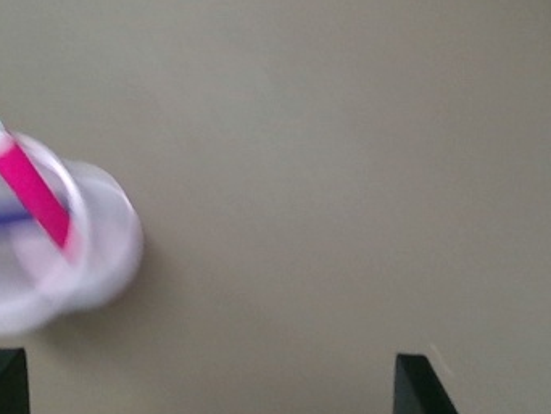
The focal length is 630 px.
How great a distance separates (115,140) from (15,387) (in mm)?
270

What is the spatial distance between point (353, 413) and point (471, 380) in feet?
0.23

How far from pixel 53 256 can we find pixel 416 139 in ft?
0.75

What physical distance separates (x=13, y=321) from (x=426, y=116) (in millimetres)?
264

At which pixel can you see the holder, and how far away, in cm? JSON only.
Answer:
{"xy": [23, 240], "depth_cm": 36.6}

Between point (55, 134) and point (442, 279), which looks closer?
point (442, 279)

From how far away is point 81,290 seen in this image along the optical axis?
370mm

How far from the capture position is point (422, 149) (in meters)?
0.38

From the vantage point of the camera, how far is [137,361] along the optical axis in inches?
15.36

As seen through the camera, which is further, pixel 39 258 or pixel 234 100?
pixel 234 100

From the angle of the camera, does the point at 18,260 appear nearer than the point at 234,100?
Yes

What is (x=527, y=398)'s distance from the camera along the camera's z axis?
37.1 cm

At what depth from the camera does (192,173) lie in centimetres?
39.4

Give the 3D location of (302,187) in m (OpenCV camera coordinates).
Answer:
(0.016, -0.013, 0.388)

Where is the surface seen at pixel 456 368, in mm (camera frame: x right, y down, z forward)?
(105, 92, 375)

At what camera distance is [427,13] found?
15.29 inches

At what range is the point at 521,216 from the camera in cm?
37.7

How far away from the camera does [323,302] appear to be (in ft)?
1.26
